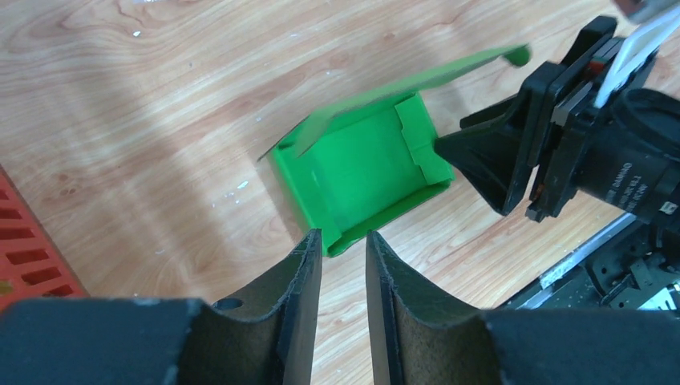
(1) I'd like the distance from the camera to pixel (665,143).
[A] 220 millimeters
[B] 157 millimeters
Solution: [B]
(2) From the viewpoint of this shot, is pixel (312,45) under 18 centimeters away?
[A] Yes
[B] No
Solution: [B]
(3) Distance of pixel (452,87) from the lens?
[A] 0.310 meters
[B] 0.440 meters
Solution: [A]
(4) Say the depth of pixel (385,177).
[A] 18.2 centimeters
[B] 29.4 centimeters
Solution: [B]
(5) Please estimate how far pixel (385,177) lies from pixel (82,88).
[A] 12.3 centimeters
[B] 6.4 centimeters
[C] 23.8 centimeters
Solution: [C]
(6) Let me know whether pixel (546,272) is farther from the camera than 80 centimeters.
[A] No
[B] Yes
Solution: [A]
